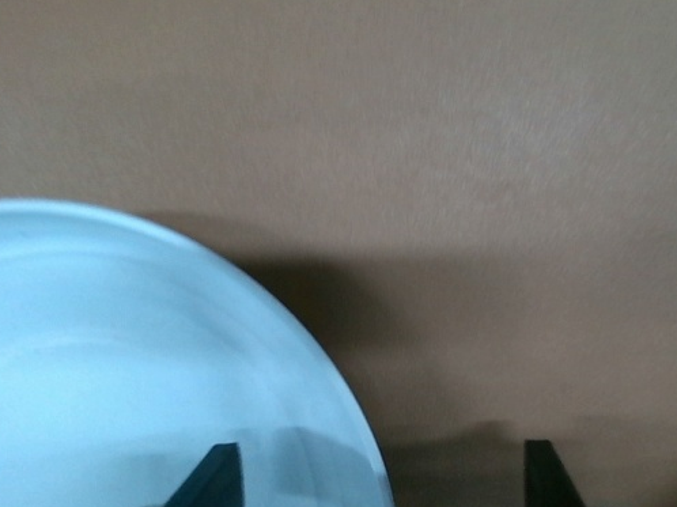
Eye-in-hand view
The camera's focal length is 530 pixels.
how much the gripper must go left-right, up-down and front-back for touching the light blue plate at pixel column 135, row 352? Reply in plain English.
Estimate: 76 millimeters to the left, 33 millimeters up and 1 millimeter forward.

